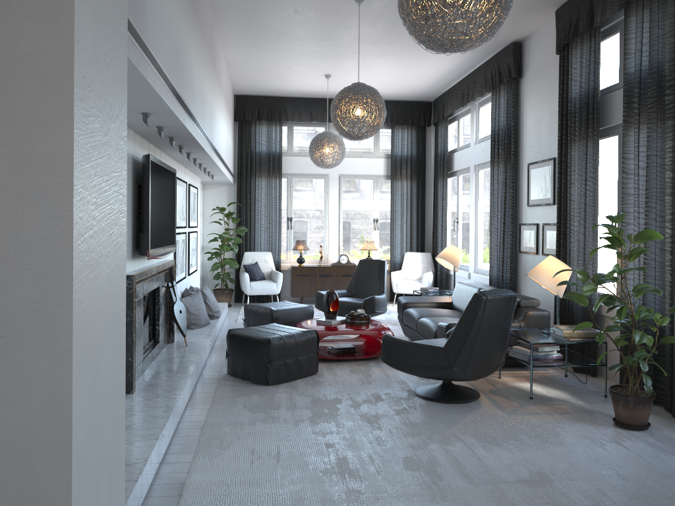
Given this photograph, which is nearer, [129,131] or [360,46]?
[129,131]

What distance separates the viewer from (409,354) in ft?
13.4

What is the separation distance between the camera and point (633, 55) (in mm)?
4360

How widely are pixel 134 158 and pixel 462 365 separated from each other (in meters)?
2.67

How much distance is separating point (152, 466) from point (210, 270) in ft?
19.6

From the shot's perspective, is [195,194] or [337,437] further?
[195,194]

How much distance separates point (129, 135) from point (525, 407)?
129 inches

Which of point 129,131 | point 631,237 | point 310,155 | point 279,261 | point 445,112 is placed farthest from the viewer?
point 279,261

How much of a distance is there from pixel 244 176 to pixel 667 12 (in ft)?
21.2

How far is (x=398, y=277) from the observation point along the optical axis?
912 centimetres

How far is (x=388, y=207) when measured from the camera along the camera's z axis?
31.8 ft

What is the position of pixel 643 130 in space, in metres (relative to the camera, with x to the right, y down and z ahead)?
(2.22, -0.72, 4.24)

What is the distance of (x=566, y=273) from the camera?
4.53m

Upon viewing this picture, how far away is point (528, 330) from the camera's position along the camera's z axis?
474 centimetres

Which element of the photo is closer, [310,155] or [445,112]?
[310,155]

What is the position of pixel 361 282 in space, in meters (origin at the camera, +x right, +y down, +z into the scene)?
(0.30, 0.66, 7.36)

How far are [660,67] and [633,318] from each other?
5.87 feet

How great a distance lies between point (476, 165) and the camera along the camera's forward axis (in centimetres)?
798

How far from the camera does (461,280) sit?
27.8ft

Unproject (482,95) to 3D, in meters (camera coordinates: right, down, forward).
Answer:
(1.83, -1.69, 7.39)

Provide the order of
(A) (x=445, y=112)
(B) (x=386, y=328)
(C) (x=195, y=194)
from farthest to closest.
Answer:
1. (A) (x=445, y=112)
2. (C) (x=195, y=194)
3. (B) (x=386, y=328)

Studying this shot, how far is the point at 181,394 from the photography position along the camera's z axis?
375 cm

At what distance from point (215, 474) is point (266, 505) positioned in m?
0.42
